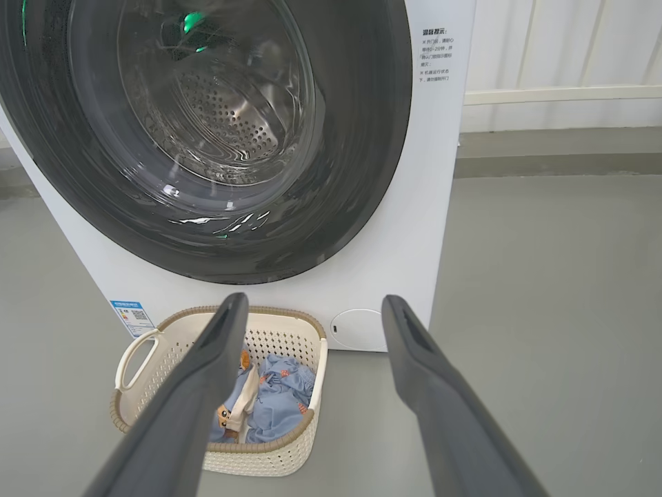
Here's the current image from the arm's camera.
the surface at (97, 119) distance to camera: 39.1 cm
the surface at (572, 172) distance to camera: 110.5 cm
the surface at (374, 429) distance to camera: 50.3 cm
the surface at (183, 81) distance to camera: 40.1 cm
the surface at (362, 134) distance to camera: 33.5 cm
